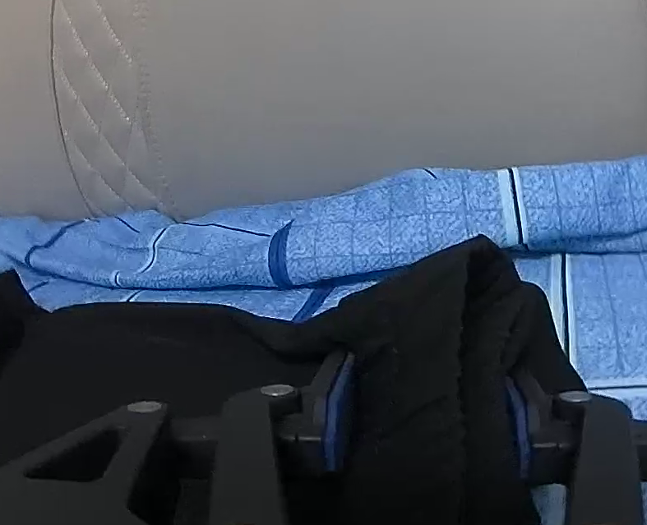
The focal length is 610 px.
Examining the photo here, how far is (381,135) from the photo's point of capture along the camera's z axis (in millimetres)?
313

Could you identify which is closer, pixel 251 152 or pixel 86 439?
pixel 86 439

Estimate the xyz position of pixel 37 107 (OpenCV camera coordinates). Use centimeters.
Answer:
(-21.7, -10.9, 40.9)

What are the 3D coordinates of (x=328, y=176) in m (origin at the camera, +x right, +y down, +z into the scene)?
(0.002, -0.047, 0.329)

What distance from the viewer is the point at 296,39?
0.317 metres

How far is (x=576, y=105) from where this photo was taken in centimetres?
28.0

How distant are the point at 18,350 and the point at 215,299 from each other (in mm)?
102

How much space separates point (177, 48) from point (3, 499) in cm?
32.6

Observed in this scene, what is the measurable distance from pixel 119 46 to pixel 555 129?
272mm

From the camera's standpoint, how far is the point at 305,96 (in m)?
0.322

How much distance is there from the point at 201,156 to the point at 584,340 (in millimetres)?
249

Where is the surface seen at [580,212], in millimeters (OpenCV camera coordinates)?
(104, -20, 232)

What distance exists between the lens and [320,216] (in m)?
0.275

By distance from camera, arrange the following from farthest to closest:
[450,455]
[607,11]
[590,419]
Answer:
[607,11], [450,455], [590,419]

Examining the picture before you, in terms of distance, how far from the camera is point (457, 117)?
29.8 cm

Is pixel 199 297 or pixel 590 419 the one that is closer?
pixel 590 419

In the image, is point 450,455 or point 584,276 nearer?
point 450,455

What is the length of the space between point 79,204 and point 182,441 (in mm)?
365

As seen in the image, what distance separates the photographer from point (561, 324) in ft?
0.657

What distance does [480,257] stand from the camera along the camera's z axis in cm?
15.8

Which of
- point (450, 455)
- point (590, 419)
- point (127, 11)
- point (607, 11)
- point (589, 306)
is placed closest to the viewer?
point (590, 419)

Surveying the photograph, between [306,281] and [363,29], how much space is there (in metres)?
0.137

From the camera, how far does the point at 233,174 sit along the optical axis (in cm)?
35.2
